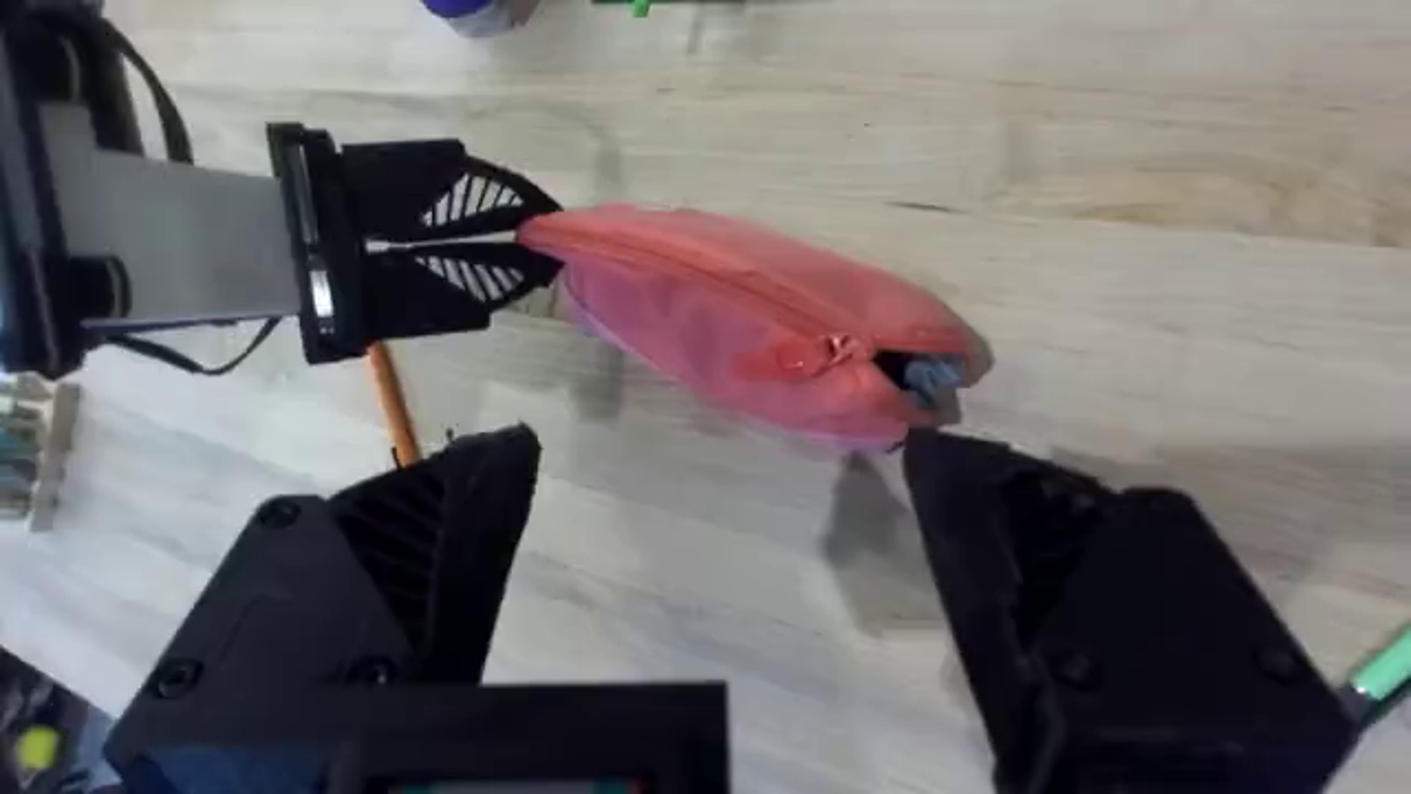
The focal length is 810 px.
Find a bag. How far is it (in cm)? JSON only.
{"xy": [790, 331], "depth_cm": 33.3}
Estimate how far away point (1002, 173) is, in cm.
39.1
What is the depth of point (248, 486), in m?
0.588
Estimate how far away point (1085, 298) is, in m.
0.369
